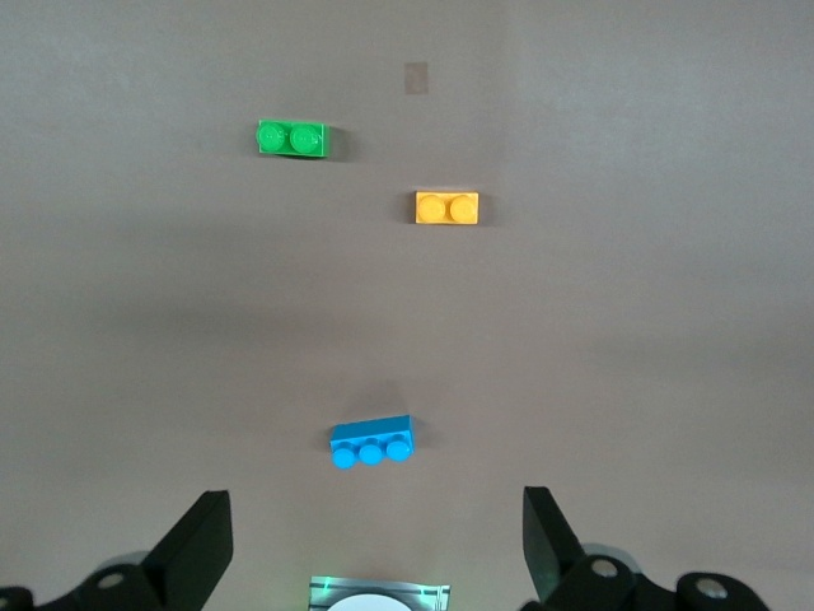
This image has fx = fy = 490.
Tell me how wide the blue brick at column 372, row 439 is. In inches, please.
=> Around 2.1 inches across.
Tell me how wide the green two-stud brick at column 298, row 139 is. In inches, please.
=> Around 1.2 inches across.
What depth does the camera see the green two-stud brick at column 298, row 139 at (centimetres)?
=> Around 46.3 centimetres.
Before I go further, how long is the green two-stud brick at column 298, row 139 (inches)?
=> I'd guess 2.7 inches.
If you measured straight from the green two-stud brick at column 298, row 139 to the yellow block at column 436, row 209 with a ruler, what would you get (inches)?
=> That's roughly 5.8 inches.
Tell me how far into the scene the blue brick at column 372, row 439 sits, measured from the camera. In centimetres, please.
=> 57.8 centimetres from the camera.
